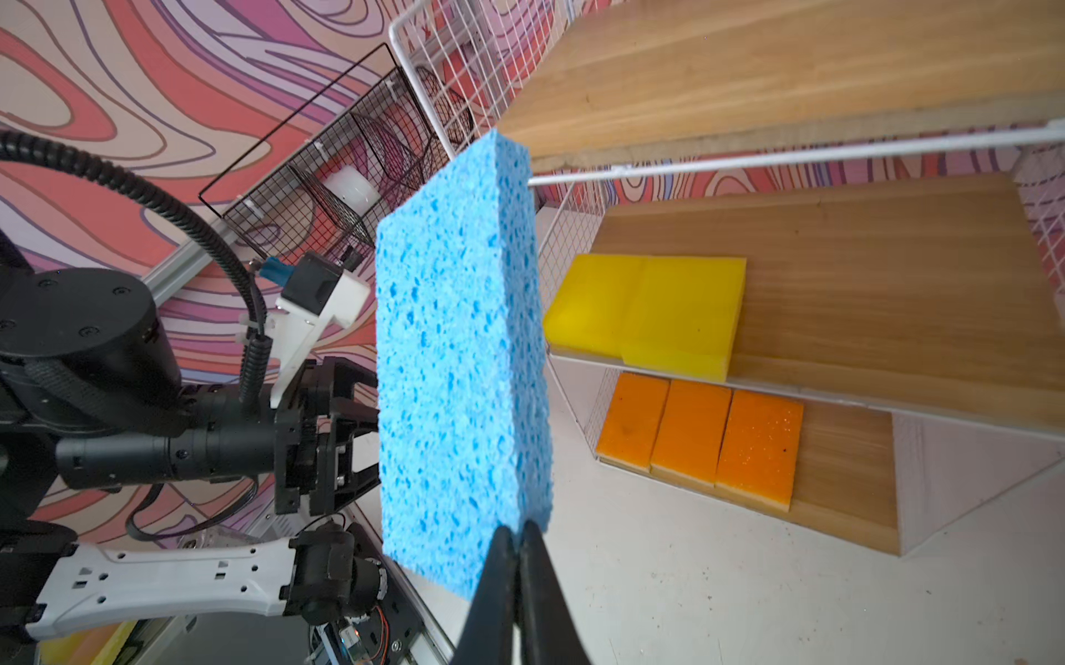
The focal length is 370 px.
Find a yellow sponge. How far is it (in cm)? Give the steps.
Pixel: (678, 331)
Opposite edges: (671, 372), (692, 257)
Size in the image = √((692 − 671)² + (372 − 257)²) = 117 px
Real size ≈ 8.7 cm
Depth = focal length × real size / size in the image = 370 × 8.7 / 117 = 27.5 cm
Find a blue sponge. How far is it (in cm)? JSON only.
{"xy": [460, 322], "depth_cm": 10.6}
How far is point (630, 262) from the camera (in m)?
0.32
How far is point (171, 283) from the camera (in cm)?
50.0
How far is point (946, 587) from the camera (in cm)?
33.0
